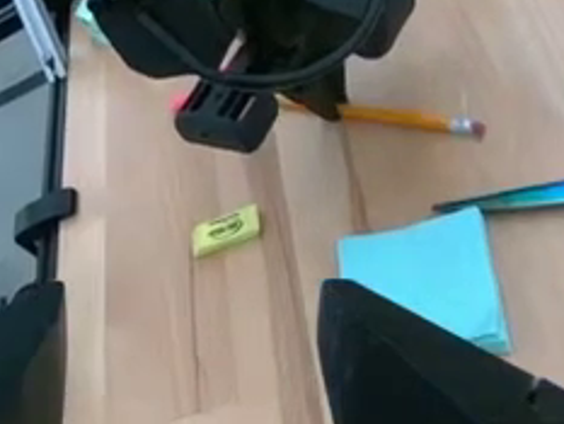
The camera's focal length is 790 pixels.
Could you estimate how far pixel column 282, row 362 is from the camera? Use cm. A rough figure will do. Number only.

45

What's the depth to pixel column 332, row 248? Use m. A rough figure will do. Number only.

0.48

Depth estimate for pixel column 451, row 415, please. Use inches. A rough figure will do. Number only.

3

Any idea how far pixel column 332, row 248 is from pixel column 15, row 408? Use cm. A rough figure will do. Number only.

41

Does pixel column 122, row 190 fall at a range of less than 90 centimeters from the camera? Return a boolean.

True

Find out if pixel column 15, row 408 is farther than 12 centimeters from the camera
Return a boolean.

False

